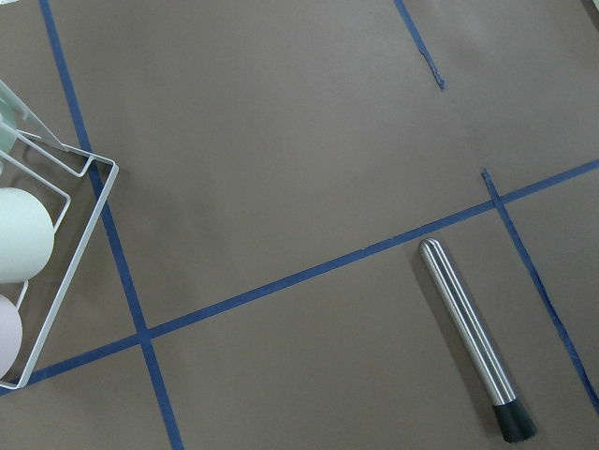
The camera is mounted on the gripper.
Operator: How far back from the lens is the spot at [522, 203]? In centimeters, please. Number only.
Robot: 49.2
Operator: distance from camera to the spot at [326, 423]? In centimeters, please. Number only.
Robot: 41.4
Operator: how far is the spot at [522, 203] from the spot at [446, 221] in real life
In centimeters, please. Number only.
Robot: 9.5
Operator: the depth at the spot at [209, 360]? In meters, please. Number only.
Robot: 0.416
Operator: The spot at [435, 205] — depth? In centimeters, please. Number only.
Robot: 48.0
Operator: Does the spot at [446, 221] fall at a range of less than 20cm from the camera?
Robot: no
